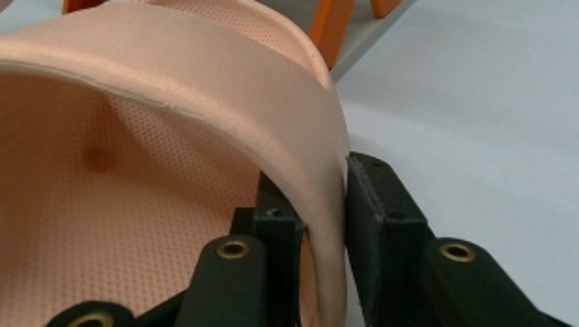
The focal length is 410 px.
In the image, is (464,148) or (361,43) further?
(361,43)

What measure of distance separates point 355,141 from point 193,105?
0.16 meters

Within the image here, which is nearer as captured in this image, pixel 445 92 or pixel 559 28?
pixel 445 92

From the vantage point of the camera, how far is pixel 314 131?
9.7cm

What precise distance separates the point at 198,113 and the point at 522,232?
0.528 feet

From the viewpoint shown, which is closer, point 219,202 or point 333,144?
point 333,144

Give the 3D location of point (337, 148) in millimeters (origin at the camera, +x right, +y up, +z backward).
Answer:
(13, 4, -114)

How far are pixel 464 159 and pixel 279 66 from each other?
14.1 centimetres

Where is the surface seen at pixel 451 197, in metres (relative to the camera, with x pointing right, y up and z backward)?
(0.076, -0.016, -0.192)

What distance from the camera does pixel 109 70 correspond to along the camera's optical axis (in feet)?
0.23

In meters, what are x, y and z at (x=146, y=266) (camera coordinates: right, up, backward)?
(-0.051, -0.037, -0.143)

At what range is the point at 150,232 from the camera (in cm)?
15.3

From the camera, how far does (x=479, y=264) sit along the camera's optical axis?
66mm

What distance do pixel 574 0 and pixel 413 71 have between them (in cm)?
16.9

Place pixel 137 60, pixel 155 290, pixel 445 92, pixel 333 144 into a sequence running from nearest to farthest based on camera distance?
pixel 137 60 → pixel 333 144 → pixel 155 290 → pixel 445 92

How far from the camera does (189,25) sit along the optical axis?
95 millimetres

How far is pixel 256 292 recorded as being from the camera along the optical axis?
0.198ft

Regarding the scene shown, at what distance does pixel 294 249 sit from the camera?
76mm

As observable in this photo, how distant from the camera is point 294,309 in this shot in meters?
0.08

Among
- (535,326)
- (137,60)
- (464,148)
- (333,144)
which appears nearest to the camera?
(535,326)

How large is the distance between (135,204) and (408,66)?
198 mm

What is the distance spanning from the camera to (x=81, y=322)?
57 millimetres

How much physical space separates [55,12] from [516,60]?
40.1cm
